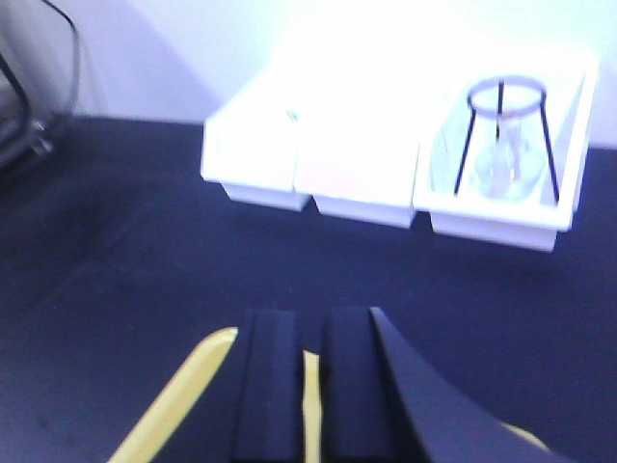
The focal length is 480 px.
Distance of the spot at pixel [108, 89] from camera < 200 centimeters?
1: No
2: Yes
2: Yes
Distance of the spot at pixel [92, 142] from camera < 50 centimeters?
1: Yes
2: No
2: No
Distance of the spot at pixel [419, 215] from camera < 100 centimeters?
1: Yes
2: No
1: Yes
